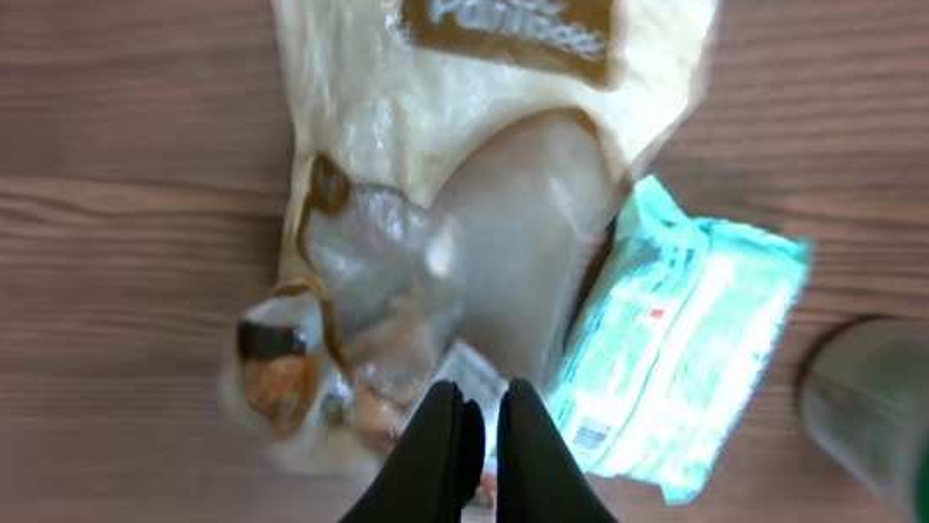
Question: To crop this photo so the brown Pantree pouch is cut out but the teal packet at (682, 316) stays in, which side should be trimmed: left or right?
Answer: Left.

Question: Is the brown Pantree pouch's pixel column index in the image lower than the teal packet at (682, 316)'s?
Answer: Yes.

